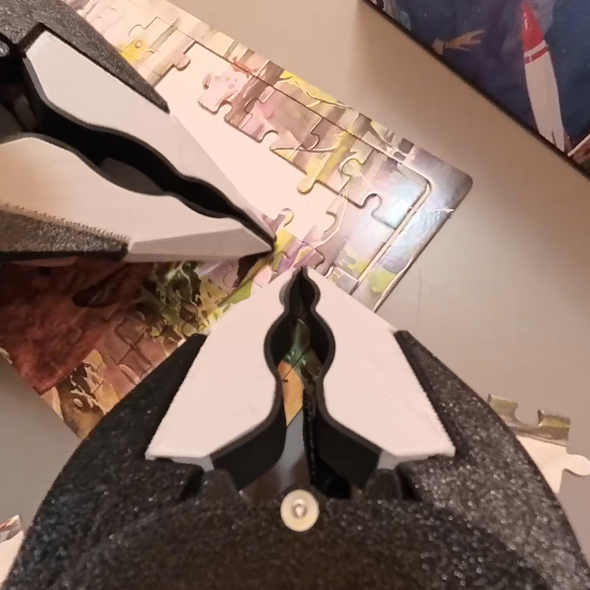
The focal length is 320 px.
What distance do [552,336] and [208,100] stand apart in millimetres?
215

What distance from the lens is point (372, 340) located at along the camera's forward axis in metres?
0.092

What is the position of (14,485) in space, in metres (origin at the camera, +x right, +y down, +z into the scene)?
(-0.133, 0.091, 0.154)

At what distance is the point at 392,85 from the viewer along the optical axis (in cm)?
17.8

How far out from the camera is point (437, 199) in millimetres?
159

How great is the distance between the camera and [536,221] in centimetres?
14.9

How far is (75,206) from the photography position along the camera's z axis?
0.335 ft

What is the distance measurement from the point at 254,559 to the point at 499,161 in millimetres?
187

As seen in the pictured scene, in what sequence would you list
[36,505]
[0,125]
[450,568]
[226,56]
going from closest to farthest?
[450,568]
[0,125]
[36,505]
[226,56]

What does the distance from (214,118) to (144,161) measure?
8.1cm

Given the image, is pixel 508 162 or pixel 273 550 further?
pixel 508 162

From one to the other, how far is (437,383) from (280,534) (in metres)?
0.049

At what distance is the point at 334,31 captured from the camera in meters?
0.191

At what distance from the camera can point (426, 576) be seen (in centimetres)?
4.3

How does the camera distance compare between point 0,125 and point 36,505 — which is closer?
point 0,125

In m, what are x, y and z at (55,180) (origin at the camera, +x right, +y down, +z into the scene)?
(-0.072, -0.034, 0.100)

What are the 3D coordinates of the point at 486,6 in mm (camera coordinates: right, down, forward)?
(87, -129, 147)

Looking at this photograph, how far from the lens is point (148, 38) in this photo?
0.686ft

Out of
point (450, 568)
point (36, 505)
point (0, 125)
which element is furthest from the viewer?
point (36, 505)

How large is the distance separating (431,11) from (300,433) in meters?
0.217

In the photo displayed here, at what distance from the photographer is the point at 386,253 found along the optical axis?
15.6cm

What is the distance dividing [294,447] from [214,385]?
0.262 feet

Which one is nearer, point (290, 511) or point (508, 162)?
point (290, 511)
